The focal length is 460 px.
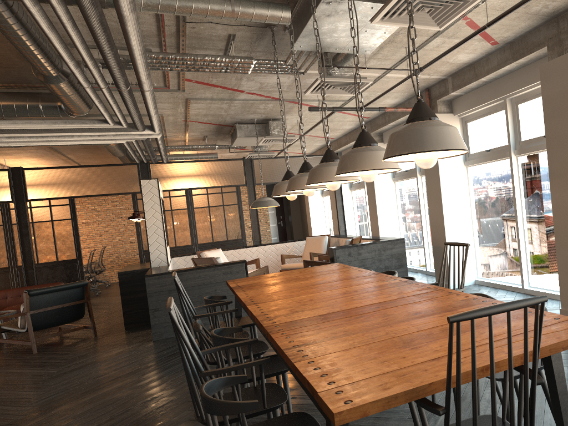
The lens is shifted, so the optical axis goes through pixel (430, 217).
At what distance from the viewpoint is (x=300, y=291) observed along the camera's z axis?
3.51 m

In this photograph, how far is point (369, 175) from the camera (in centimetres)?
246

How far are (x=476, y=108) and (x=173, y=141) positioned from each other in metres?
6.37

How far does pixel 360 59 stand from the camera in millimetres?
5383

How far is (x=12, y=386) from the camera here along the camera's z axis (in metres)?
4.47

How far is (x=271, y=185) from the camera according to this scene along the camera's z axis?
1748 cm

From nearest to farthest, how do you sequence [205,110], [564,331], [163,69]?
[564,331] → [163,69] → [205,110]

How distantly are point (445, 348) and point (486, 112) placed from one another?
209 inches

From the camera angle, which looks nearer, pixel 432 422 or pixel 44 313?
pixel 432 422

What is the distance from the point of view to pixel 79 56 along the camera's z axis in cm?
444

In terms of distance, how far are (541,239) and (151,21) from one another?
471cm

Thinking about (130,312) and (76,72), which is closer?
(76,72)

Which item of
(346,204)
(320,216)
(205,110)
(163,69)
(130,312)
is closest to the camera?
(163,69)

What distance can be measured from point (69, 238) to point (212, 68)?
7530 mm

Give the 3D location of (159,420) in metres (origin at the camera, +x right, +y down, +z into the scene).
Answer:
(-1.95, 1.46, 3.33)

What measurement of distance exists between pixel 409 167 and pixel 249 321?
17.9 feet

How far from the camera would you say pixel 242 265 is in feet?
20.3

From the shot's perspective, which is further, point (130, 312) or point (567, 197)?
point (130, 312)

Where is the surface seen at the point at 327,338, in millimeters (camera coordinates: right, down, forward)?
(-473, 558, 2130)

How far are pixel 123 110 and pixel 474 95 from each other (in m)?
5.00

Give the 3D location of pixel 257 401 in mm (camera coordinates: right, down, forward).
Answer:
(-644, 685, 1721)

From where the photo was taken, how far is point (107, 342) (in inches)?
232

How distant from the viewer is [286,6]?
3472 mm
